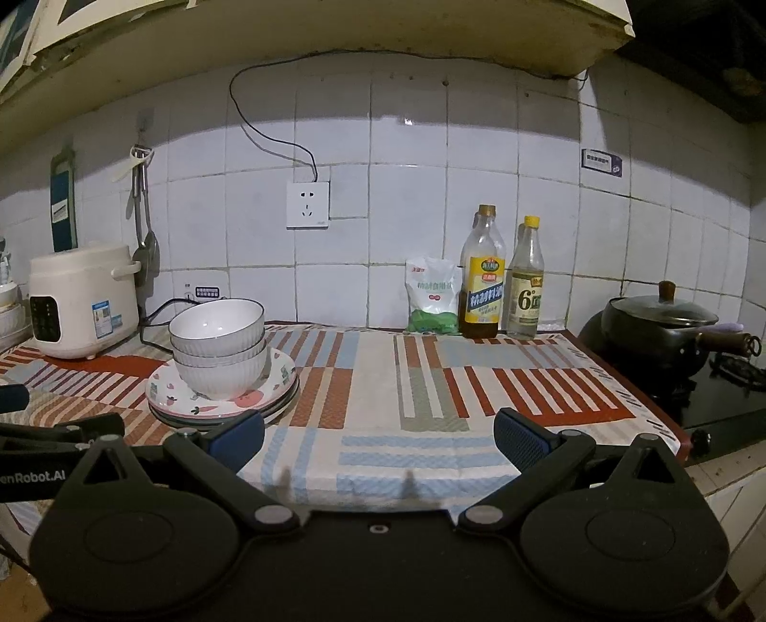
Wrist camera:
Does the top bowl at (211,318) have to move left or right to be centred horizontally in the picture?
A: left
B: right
B
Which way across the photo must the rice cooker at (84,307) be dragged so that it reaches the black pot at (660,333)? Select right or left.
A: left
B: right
B
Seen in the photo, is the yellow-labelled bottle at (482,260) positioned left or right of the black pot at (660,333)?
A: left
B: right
A
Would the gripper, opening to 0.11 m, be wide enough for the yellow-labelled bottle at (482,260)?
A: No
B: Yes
B
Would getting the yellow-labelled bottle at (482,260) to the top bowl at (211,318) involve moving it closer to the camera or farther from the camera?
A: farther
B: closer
B
